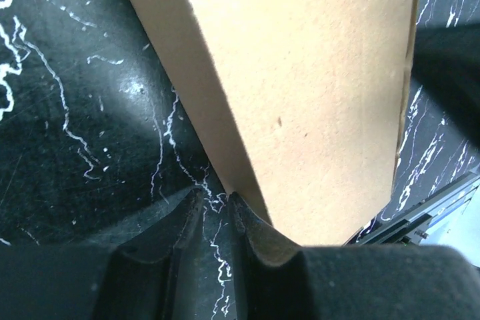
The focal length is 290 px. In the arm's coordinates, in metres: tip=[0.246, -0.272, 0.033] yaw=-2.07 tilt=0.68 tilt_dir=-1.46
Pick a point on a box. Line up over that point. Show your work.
Box: at (287, 70)
Spot straight below the gripper: (197, 182)
Error right in the picture ~ 0.005 m
Error up in the picture ~ 0.069 m
Picture right, in the arm's axes = (cos(yaw), sin(yaw)) = (cos(-2.07), sin(-2.07)) = (-0.479, -0.878)
Picture up, in the arm's axes = (-sin(yaw), cos(yaw)) = (0.878, -0.479)
Move = error right * picture right + error up * picture up = 0.005 * (-0.479, -0.878) + 0.069 * (0.878, -0.479) = (0.058, -0.037) m
Goal = tip + move = (0.246, -0.272) + (0.058, -0.037) = (0.304, -0.309) m
Distance to move = sqrt(0.058**2 + (-0.037)**2) = 0.069 m
Already lined up (within 0.02 m)? 0.069 >= 0.02, so no
